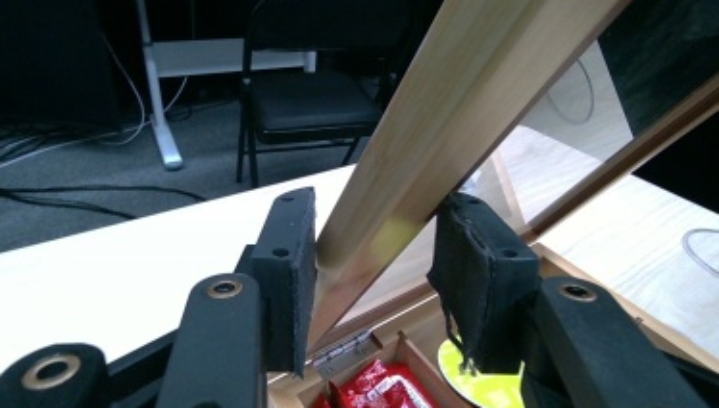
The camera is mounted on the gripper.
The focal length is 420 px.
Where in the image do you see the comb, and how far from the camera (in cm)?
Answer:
Comb not visible
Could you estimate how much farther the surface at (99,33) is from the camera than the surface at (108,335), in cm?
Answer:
112.4 cm
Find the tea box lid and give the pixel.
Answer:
(473,97)
